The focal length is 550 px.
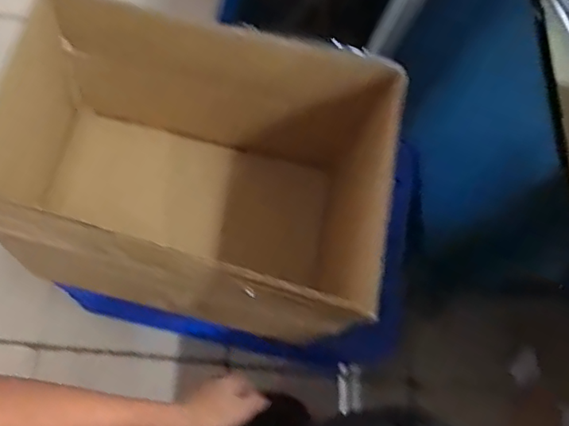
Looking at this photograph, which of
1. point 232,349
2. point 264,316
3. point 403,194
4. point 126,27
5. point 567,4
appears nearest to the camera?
point 567,4

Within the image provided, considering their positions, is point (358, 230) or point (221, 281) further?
point (358, 230)

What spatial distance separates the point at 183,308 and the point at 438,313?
63.6 cm

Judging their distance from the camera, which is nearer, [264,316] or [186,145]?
[264,316]

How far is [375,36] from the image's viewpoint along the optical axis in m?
0.956

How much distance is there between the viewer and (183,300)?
0.792 meters

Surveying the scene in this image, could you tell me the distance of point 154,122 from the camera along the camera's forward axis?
0.935m

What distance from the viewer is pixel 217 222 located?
0.949 meters

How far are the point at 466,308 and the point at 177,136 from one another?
69.2 cm

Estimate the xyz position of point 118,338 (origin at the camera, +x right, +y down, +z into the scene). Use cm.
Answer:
(-36.3, 27.2, 115.8)

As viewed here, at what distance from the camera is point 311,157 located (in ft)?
3.102

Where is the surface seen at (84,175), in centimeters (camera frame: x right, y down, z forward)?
(-33.6, -6.3, 87.3)

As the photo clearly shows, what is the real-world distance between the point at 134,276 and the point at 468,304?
0.735 metres

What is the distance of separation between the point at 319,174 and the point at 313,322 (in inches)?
11.59

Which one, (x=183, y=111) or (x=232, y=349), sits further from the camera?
(x=232, y=349)

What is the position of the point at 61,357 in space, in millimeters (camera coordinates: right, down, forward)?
(-477, 307, 1122)

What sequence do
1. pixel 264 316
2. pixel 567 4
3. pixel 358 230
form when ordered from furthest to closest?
pixel 358 230, pixel 264 316, pixel 567 4

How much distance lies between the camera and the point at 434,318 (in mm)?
1235

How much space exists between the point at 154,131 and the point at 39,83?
30.0 centimetres

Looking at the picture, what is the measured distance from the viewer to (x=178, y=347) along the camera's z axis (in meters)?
1.167

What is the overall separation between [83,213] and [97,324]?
0.362 m

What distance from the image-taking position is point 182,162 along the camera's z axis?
0.942 m

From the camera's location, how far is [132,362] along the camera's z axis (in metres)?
1.179
